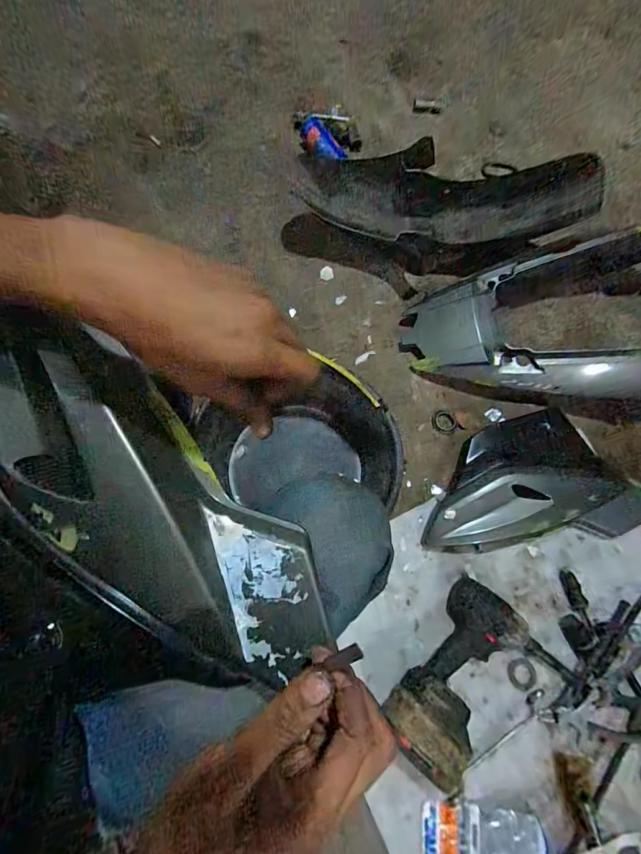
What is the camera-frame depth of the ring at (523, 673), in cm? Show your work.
Opposite edges: (522, 657), (522, 692)
Actual size across the line of sight ≈ 5.6 cm
Size in the image = 692 - 657 = 35 px
Focal length ≈ 380 px
Distance = focal length * actual size / size in the image = 380 * 5.6 / 35 = 60.8 cm
